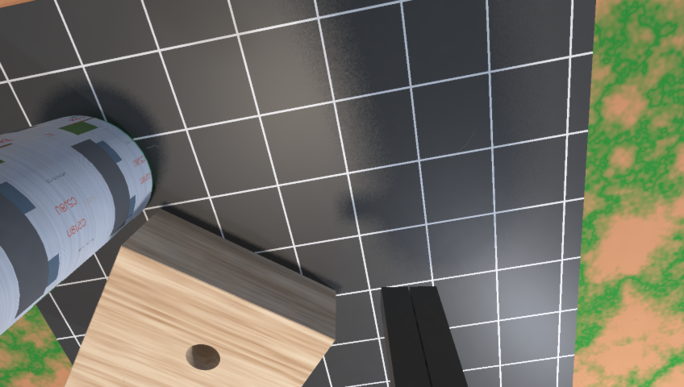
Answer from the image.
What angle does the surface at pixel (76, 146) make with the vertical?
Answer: 0 degrees.
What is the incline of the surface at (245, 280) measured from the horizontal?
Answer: 90 degrees.
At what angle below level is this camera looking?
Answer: 68 degrees.
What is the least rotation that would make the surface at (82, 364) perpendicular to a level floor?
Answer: 90 degrees.
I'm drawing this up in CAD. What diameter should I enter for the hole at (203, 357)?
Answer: 19 mm.
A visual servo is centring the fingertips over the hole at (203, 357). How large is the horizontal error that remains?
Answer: 126 mm.
